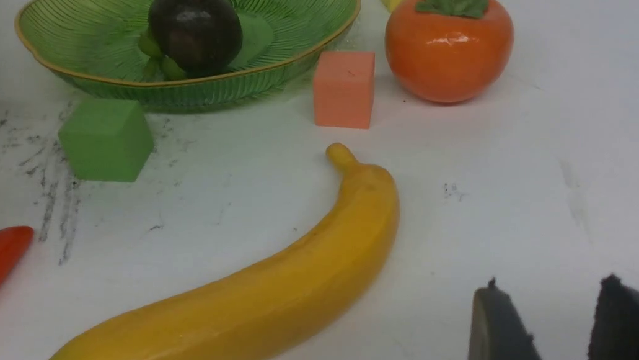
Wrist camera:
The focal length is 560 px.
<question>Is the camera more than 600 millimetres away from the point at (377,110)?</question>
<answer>no</answer>
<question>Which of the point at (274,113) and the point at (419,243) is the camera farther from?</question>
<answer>the point at (274,113)</answer>
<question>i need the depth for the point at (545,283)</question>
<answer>259 millimetres</answer>
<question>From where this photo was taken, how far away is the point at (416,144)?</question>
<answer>340 millimetres</answer>
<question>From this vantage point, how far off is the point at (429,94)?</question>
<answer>352 millimetres</answer>
